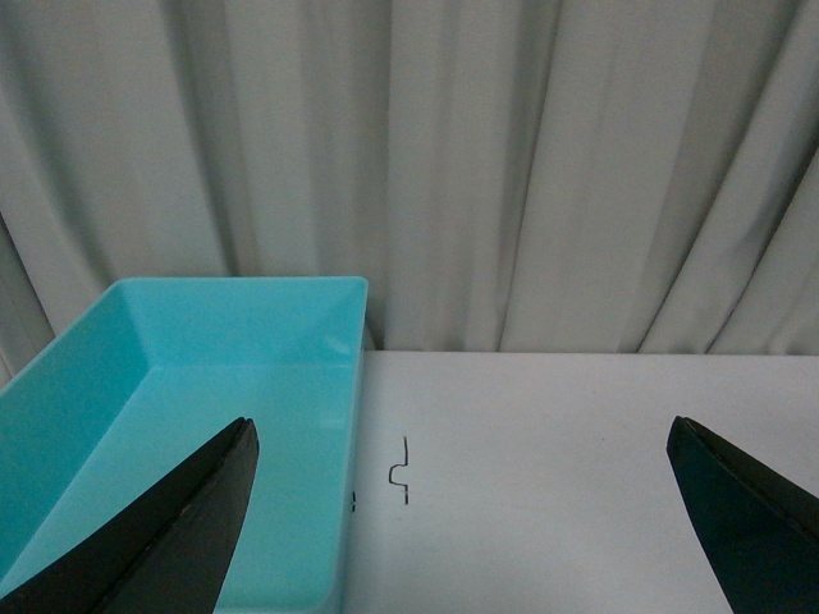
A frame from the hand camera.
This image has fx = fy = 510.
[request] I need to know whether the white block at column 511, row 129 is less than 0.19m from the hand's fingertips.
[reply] can't see any white block
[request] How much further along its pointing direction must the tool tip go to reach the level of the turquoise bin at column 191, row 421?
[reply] about 0.277m
